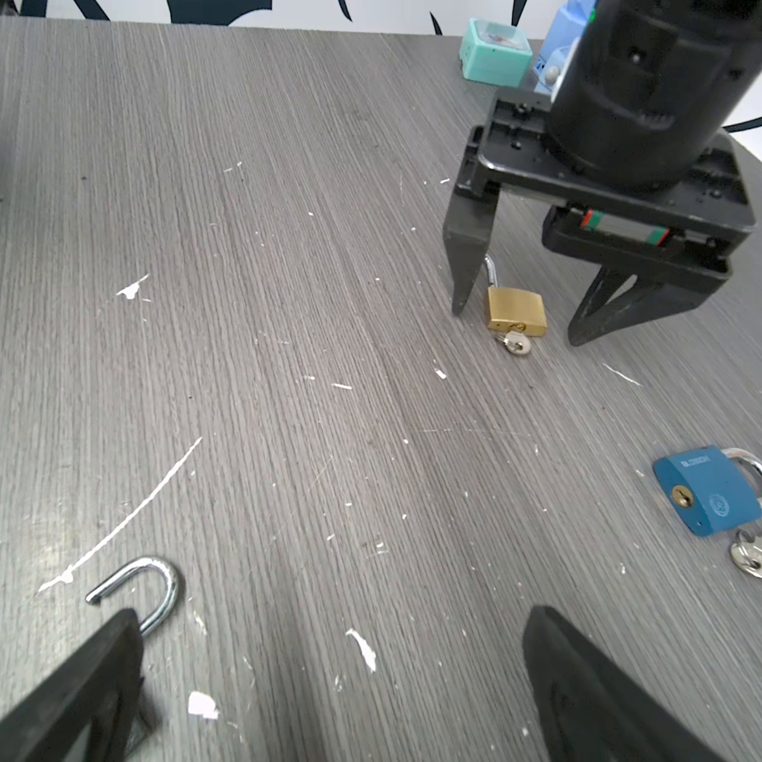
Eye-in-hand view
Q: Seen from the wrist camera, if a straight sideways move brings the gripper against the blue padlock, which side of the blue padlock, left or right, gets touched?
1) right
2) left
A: 2) left
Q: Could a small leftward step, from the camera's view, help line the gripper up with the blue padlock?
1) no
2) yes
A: 1) no
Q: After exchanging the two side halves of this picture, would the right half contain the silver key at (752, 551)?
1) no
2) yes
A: 1) no
